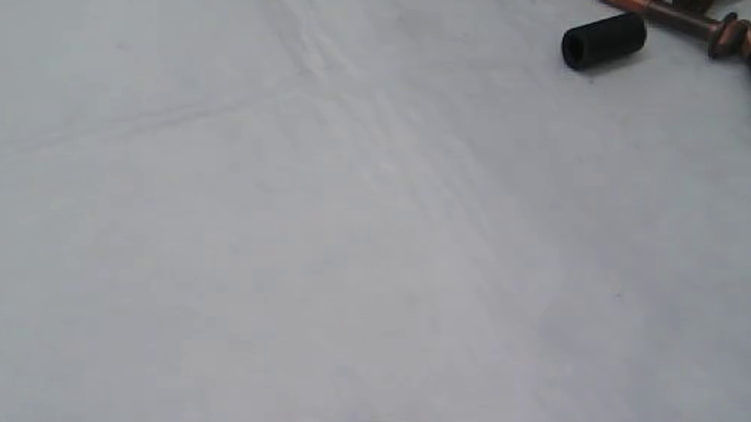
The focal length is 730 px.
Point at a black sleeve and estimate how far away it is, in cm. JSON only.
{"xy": [603, 40], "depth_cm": 33.0}
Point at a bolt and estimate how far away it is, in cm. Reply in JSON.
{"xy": [670, 18], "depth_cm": 35.6}
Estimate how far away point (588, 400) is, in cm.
23.1
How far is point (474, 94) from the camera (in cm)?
32.0
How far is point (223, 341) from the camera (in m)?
0.24
